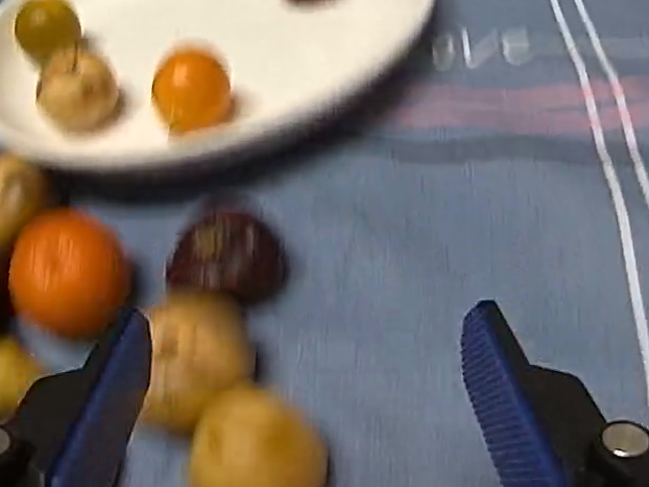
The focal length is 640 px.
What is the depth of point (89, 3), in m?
0.38
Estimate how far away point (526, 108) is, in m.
0.26
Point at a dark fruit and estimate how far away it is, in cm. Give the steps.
Position in the image: (234, 255)
Opposite edges: (177, 242), (287, 268)
Apparent span = √((287 − 177)² + (268 − 242)²) = 113 px
True span ≈ 4.0 cm
Distance from the camera = focal length × true span ÷ apparent span = 640 × 4.0 ÷ 113 = 22.7 cm
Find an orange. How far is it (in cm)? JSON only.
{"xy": [71, 274], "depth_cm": 20.1}
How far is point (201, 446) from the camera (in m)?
0.15
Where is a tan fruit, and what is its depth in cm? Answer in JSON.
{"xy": [257, 458], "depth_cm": 14.4}
